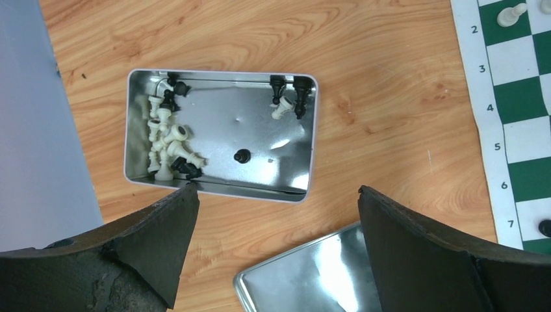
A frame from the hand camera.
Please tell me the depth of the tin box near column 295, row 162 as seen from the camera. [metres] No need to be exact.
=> About 0.30 m.
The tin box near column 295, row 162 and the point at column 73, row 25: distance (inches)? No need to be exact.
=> About 13 in.
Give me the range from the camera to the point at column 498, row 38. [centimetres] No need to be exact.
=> About 25 cm.
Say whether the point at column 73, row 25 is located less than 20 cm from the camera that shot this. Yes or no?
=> No.
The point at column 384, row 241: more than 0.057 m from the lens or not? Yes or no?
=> Yes.
